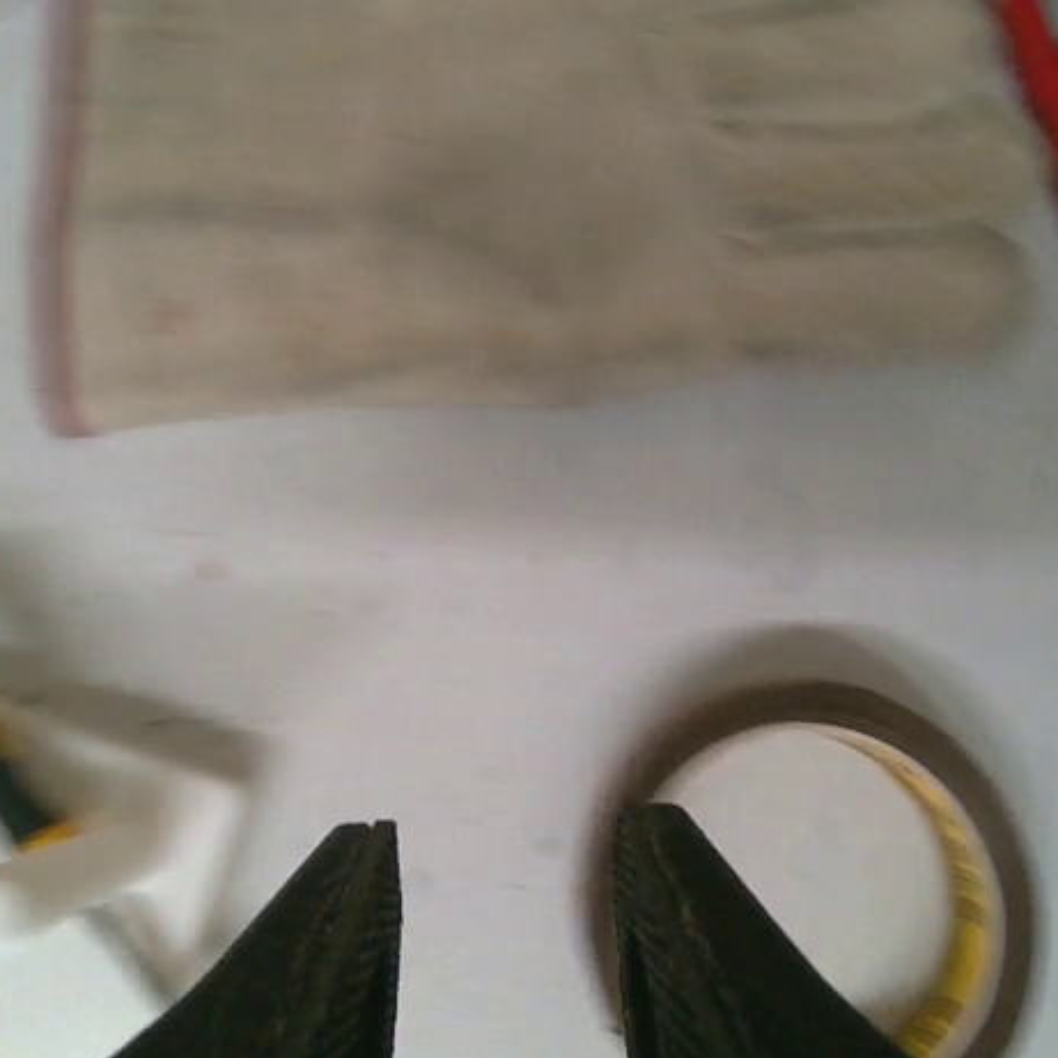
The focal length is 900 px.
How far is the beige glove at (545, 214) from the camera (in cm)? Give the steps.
Physical size ≈ 22.9 cm
Edges: (72, 214), (1004, 214)
Apparent size = 1004 − 72 = 932 px
Depth = focal length × physical size / apparent size = 900 × 22.9 / 932 = 22.1 cm
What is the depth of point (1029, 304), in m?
0.220
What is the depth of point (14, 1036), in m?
0.189
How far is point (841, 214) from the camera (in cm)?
21.5
